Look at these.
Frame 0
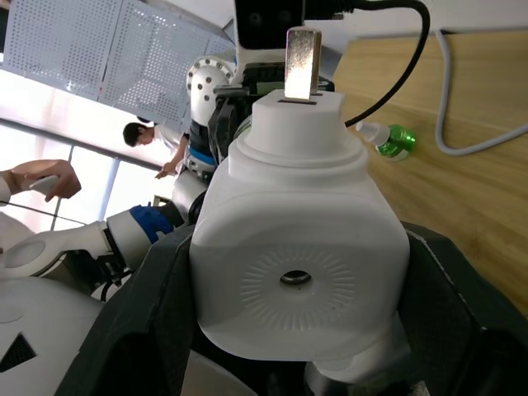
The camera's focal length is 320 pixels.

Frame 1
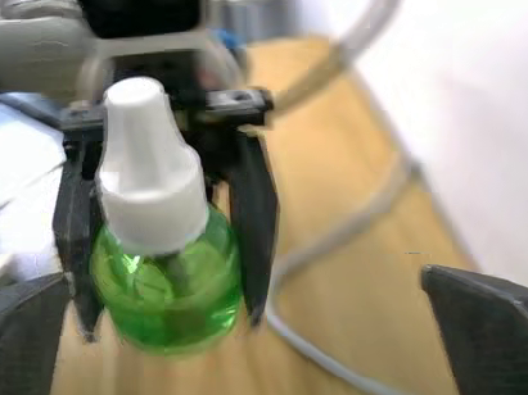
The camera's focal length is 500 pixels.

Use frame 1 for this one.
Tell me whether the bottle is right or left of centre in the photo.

Left.

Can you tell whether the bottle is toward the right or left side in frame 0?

Right.

